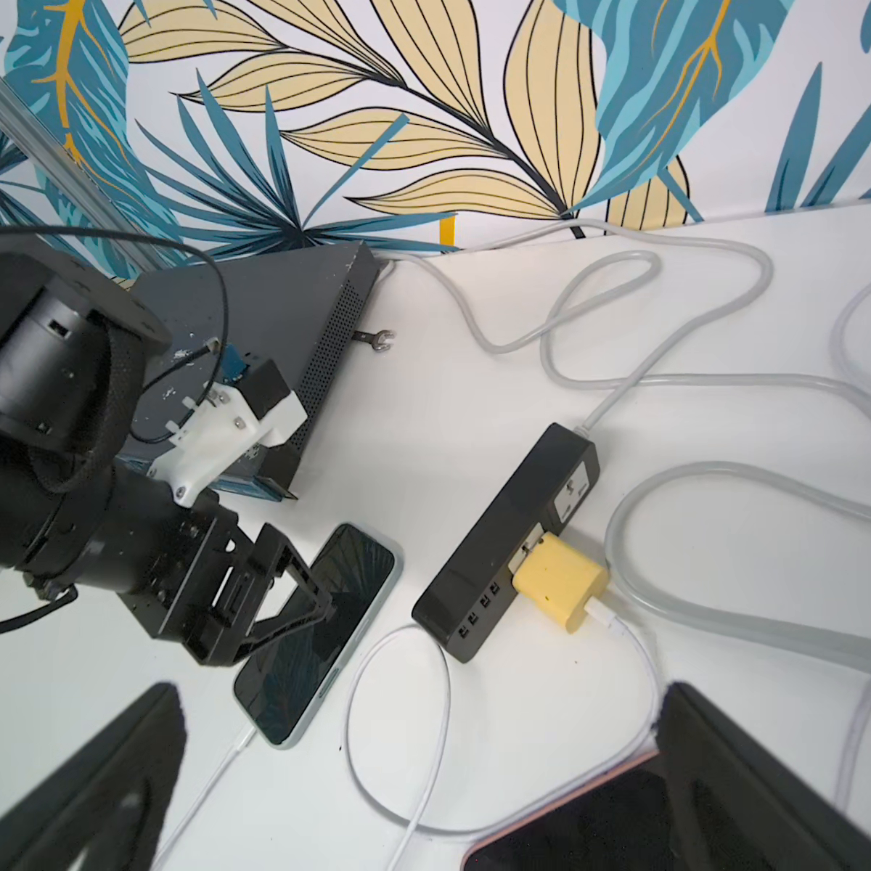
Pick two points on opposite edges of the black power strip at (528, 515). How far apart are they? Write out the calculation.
Real size: about 15.3 cm
Edges: (437, 639), (586, 438)
Size in the image = sqrt((586 - 437)^2 + (639 - 438)^2) = 250 px
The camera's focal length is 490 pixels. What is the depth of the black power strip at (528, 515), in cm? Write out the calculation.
Depth = focal length * real size / size in the image = 490 * 15.3 / 250 = 30.0 cm
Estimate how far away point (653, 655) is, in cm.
28.6
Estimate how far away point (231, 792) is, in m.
0.339
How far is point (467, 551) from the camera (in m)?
0.313
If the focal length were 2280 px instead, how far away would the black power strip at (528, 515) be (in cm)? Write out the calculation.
Depth = focal length * real size / size in the image = 2280 * 15.3 / 250 = 139.5 cm
